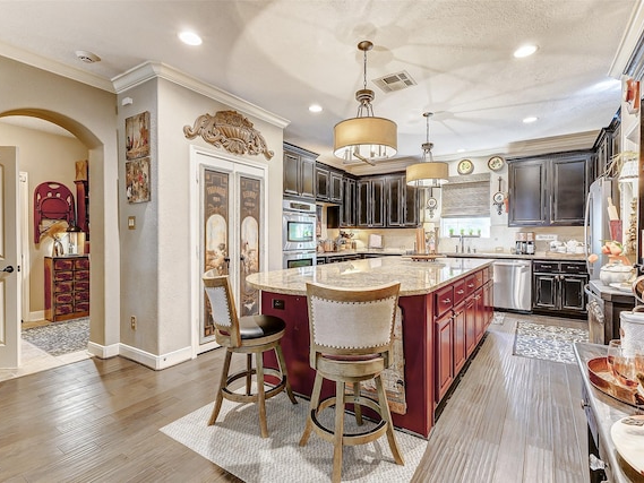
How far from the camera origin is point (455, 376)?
266 cm

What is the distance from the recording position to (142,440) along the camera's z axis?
2.11 meters

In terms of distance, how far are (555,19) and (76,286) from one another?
661 cm

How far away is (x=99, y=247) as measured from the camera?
3.65m

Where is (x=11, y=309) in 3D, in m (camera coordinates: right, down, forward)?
(-2.95, 0.65, 3.28)

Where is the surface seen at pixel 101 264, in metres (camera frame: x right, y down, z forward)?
(-2.35, 0.24, 3.63)

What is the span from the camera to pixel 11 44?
9.48 ft

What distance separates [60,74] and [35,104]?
0.39 m

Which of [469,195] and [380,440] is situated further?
[469,195]

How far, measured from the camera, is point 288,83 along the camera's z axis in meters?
3.46

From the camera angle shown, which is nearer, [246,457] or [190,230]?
[246,457]

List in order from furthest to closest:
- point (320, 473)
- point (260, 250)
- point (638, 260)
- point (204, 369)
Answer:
1. point (260, 250)
2. point (204, 369)
3. point (320, 473)
4. point (638, 260)

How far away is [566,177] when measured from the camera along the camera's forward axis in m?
5.14

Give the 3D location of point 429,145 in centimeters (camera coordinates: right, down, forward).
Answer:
(143, -127, 428)

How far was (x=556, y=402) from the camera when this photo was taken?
8.08ft

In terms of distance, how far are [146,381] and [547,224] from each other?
5993mm

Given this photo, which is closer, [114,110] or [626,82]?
[626,82]

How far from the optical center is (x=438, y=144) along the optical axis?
5628 millimetres

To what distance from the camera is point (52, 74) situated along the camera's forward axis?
10.5 ft

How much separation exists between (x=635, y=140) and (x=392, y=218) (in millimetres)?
4254

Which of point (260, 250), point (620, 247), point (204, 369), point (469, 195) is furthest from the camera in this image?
point (469, 195)

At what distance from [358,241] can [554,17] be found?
5.62 m

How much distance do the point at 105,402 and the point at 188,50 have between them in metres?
2.96
